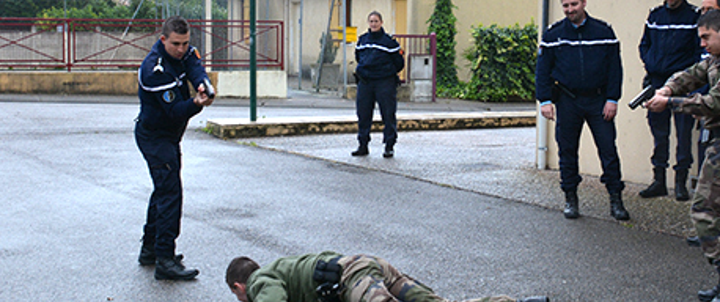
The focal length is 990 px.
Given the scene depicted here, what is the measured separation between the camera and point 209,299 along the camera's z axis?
5.72 metres

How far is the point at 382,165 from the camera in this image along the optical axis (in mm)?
11335

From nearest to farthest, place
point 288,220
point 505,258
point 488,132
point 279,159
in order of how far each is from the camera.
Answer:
1. point 505,258
2. point 288,220
3. point 279,159
4. point 488,132

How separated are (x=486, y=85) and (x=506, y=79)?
51cm

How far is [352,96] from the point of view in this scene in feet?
81.0

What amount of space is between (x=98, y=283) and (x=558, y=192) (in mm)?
4762

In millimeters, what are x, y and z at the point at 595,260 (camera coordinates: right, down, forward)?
(1592, 740, 6606)

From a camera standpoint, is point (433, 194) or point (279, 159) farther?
point (279, 159)

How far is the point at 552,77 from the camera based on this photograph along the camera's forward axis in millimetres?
8245

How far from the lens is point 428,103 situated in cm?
2325

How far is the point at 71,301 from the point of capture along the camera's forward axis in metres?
5.69

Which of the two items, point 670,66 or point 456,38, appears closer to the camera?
point 670,66

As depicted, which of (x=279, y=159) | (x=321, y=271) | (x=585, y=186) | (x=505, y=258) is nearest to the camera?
(x=321, y=271)

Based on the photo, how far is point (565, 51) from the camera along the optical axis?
810 cm

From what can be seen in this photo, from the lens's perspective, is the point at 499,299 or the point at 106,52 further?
the point at 106,52

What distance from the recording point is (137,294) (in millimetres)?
5829

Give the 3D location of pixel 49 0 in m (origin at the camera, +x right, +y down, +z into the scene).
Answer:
(-8.73, -4.22, 28.33)

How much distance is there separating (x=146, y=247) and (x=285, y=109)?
13.8 meters

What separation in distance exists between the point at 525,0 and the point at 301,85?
21.9ft

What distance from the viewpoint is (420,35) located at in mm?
24767

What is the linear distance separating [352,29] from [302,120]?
930 cm

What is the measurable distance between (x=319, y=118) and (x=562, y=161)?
765 centimetres

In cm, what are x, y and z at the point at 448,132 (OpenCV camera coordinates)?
(141, -29, 1566)
